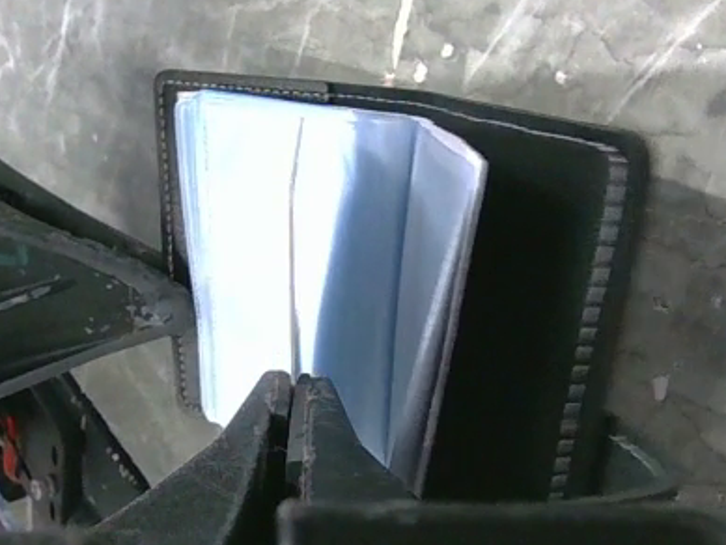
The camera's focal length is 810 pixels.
depth excess of the point at (6, 413) over the point at (195, 443)	11.8 cm
camera-to-point at (545, 327) distance	15.1 cm
the point at (553, 28) observed depth	15.1 cm
deeper of the point at (402, 75) and the point at (308, 450)	the point at (402, 75)
the point at (96, 349) camera depth	22.9 cm
range the point at (308, 450) to the point at (96, 349)	14.6 cm
